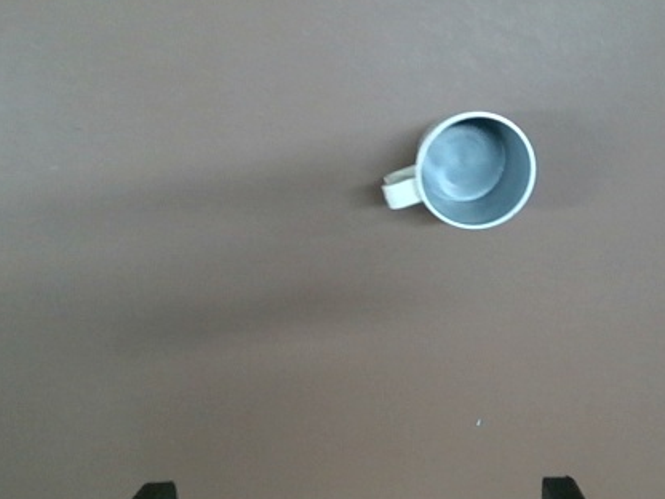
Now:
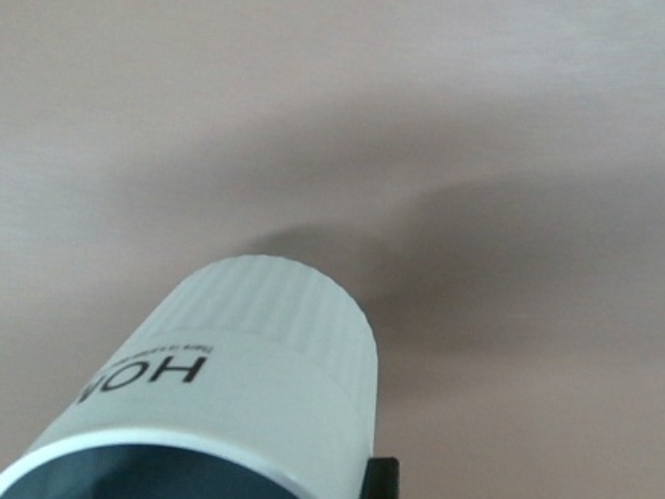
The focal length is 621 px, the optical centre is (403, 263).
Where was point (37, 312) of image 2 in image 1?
[141, 45]
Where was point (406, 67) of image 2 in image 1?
out of view
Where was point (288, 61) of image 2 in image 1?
out of view
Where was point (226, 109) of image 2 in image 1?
out of view
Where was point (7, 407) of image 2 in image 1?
[104, 108]
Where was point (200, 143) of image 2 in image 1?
out of view
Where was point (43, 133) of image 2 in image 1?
out of view
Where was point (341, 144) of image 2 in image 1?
out of view
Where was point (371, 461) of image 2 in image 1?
on the gripper
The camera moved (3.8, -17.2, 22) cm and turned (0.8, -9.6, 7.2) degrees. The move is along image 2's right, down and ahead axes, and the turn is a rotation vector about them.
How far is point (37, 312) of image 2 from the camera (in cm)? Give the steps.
Match in image 1: (141, 45)
Lens distortion: small
Corrected for the turn = (141, 45) rotated by (-0.8, 9.6, -7.2) degrees = (234, 93)
Parallax in y = 93 - 312 = -219 px
Pixels from centre = 93 - 263 = -170 px
Depth = (focal length * move down - pixels from centre * move ahead) / parallax = (621 * (-17.2) - (-170) * 22) / (-219) = (-10681.2 - (-3740)) / (-219) = -6941.2 / (-219) = 31.7 cm
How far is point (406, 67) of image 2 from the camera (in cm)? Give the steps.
Match in image 1: out of view, so can't triangulate
Estimated depth: about 25.7 cm
